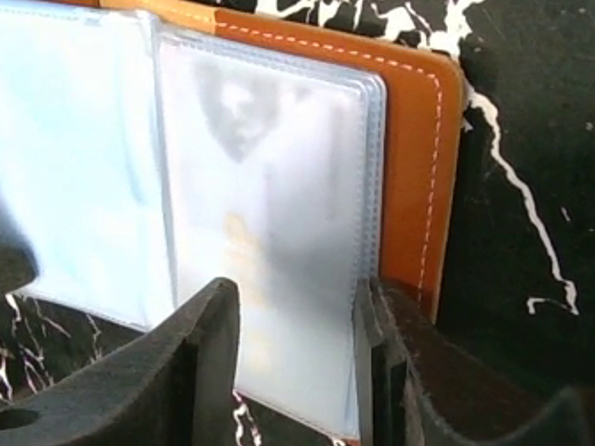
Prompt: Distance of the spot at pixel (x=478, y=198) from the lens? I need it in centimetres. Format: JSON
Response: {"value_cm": 13.2}

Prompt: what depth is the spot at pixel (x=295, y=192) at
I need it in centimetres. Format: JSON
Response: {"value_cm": 15.0}

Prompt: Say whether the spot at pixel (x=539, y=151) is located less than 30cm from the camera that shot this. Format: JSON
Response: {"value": true}

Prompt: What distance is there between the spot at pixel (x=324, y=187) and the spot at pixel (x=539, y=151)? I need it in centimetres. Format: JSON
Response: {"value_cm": 4.4}

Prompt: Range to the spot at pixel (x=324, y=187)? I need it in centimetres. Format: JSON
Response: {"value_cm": 14.5}

